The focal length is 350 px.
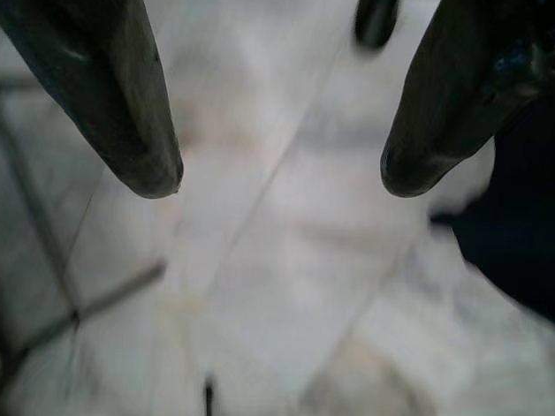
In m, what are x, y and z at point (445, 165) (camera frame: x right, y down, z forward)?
(0.039, -0.010, 0.082)

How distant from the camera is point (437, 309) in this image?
750 millimetres

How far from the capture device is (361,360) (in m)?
0.802

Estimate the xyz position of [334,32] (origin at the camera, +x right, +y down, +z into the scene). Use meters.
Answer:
(0.098, -0.303, 0.617)

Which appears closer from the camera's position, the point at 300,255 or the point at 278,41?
the point at 278,41

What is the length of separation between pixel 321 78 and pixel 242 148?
0.634 feet

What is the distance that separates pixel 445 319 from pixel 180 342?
0.596 m

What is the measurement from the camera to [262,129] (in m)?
0.675

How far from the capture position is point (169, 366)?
849 millimetres

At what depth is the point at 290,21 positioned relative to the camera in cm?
61.7

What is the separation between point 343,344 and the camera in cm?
79.5

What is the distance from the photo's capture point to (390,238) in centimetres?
71.7

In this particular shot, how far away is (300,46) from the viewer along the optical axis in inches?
24.69

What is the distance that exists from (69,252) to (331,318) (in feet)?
2.041

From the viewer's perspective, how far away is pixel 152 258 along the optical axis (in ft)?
2.625

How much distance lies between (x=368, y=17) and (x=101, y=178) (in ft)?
2.064

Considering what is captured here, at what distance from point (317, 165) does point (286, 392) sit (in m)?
0.552

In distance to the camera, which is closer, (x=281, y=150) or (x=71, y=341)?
(x=281, y=150)

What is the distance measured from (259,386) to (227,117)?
626mm

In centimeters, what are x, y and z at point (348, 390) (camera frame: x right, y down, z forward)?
(16.7, 43.0, 83.1)
